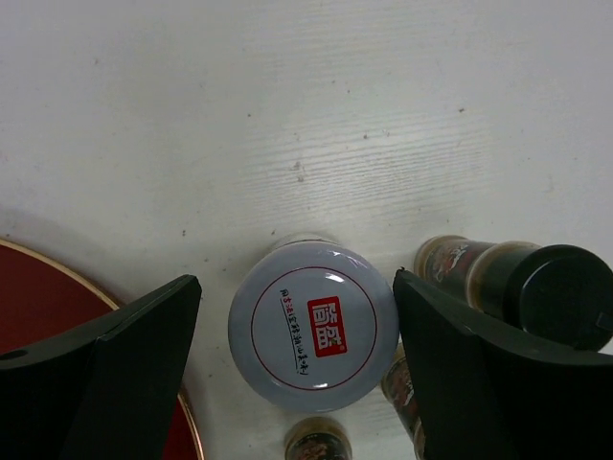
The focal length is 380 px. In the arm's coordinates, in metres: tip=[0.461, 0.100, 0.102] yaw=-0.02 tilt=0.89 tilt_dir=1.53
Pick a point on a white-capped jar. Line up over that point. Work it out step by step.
White-capped jar: pixel (313, 318)
Going straight down, the gripper lands at: (295, 282)
Error right in the image: about 0.006 m
Error up in the image: about -0.012 m
Image right, in the arm's axes = (cos(yaw), sin(yaw)) = (cos(-0.02), sin(-0.02)) = (1.000, -0.020)
Image up, in the arm's axes = (-sin(yaw), cos(yaw)) = (0.020, 1.000)
Move = error right * image right + error up * image up = 0.006 * (1.000, -0.020) + (-0.012) * (0.020, 1.000) = (0.006, -0.012) m
New position = tip + move = (0.461, 0.100) + (0.006, -0.012) = (0.467, 0.088) m
Length of the move = sqrt(0.006^2 + (-0.012)^2) = 0.013 m
Lined up to begin with (within 0.02 m)? 0.013 < 0.02, so yes
